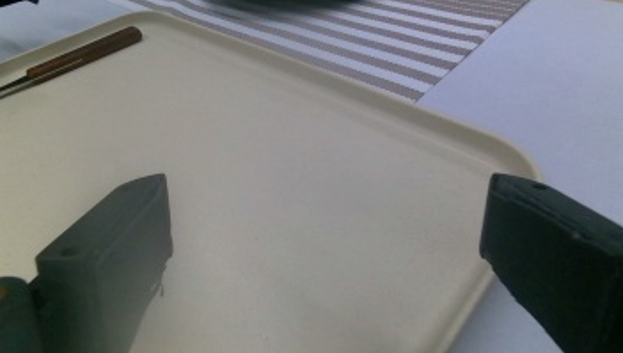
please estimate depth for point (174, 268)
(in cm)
Approximately 16.5 centimetres

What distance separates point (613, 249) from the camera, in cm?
Approximately 6.6 centimetres

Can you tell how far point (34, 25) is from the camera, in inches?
Approximately 15.5 inches

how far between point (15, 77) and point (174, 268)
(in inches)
Approximately 10.3 inches

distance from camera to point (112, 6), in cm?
Approximately 41.7 centimetres

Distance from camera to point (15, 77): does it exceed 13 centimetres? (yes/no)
Yes

